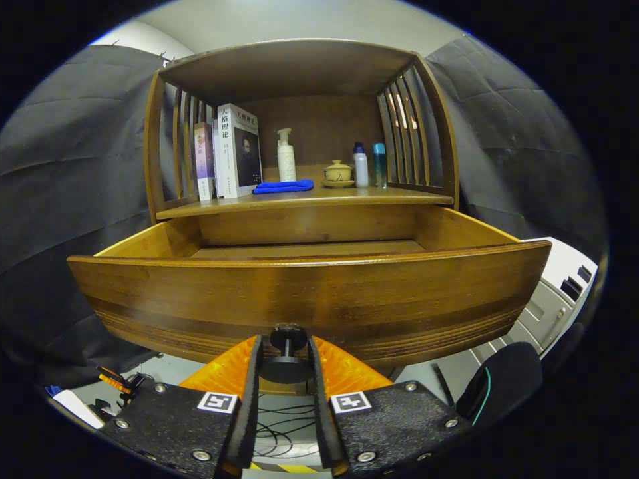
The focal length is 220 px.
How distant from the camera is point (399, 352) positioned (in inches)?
6.50

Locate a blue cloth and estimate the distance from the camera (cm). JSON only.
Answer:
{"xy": [283, 187], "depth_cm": 50.3}

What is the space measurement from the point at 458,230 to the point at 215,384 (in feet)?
1.137

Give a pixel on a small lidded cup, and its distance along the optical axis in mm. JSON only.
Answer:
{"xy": [338, 173], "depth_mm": 519}

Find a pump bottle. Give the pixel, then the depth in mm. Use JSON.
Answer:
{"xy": [286, 156], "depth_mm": 518}

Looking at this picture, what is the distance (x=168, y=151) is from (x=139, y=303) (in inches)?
39.91

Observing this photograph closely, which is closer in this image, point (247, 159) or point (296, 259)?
point (296, 259)

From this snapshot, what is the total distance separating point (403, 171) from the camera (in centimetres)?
51.0

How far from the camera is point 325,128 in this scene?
0.593 m

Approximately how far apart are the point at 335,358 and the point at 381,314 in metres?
0.058

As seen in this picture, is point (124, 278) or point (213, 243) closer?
point (124, 278)

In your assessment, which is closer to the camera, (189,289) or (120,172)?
(189,289)

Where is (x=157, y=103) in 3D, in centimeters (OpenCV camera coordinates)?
(-28.7, -31.0, 24.3)

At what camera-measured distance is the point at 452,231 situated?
299mm

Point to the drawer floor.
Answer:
(312, 251)

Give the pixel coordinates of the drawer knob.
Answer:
(286, 352)

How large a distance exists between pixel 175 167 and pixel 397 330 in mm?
504

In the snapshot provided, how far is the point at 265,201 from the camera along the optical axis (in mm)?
316

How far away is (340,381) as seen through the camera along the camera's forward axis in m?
0.081

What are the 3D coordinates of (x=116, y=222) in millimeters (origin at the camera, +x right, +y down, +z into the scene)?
(-854, -99, 625)

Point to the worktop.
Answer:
[385,193]

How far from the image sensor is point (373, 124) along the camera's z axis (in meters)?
0.593

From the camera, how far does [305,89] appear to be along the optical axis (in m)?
0.498
